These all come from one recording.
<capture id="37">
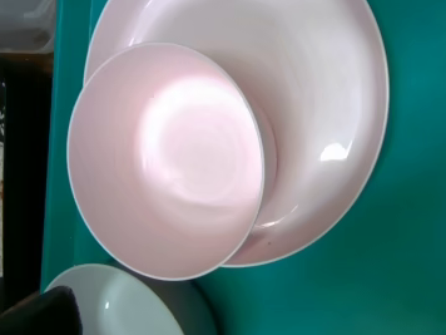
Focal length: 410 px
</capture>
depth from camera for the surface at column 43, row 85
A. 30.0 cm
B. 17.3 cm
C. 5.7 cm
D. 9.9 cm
A. 30.0 cm
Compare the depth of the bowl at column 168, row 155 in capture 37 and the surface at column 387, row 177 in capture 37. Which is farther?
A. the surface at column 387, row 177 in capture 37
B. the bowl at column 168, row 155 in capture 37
B. the bowl at column 168, row 155 in capture 37
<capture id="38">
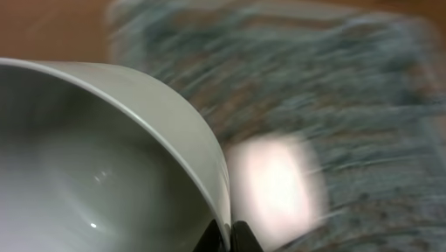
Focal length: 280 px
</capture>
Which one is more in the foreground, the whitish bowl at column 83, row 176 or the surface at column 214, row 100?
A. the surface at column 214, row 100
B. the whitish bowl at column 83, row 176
B. the whitish bowl at column 83, row 176
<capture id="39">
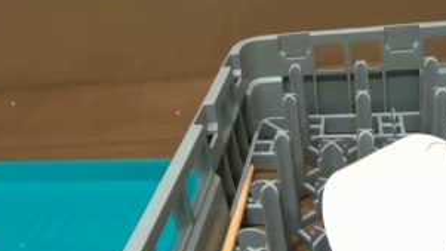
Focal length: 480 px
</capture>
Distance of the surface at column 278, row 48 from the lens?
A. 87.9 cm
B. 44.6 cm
B. 44.6 cm
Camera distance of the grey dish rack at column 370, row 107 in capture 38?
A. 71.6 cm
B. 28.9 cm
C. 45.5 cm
C. 45.5 cm
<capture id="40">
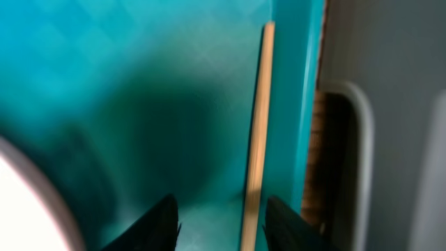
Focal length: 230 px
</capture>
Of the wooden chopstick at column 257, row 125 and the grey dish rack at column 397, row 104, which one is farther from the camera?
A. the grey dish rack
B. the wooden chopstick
B. the wooden chopstick
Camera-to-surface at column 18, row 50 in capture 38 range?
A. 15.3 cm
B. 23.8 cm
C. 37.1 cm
C. 37.1 cm
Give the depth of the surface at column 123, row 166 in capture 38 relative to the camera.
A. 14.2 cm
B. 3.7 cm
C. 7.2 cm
A. 14.2 cm
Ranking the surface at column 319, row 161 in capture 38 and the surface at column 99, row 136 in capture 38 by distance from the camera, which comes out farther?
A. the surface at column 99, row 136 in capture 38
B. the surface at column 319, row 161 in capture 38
B. the surface at column 319, row 161 in capture 38
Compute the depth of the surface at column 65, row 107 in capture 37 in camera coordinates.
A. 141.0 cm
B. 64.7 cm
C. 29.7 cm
C. 29.7 cm
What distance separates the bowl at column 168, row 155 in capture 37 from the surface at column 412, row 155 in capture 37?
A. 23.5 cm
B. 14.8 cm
B. 14.8 cm
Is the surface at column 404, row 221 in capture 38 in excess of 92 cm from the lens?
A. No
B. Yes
A. No
